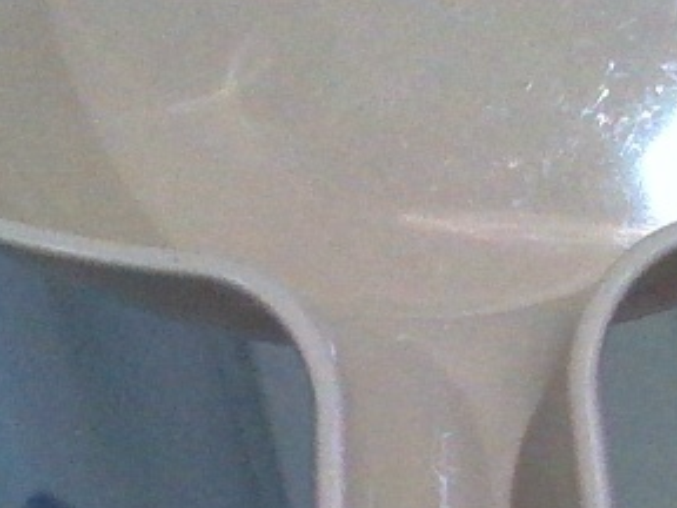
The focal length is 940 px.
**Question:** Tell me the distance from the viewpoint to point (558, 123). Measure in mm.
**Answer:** 171

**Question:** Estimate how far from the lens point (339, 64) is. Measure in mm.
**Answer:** 185

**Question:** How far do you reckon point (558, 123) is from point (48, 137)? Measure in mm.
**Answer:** 97

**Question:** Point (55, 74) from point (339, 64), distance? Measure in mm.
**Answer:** 57

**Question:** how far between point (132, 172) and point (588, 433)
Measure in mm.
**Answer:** 122

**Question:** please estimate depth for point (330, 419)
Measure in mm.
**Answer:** 86

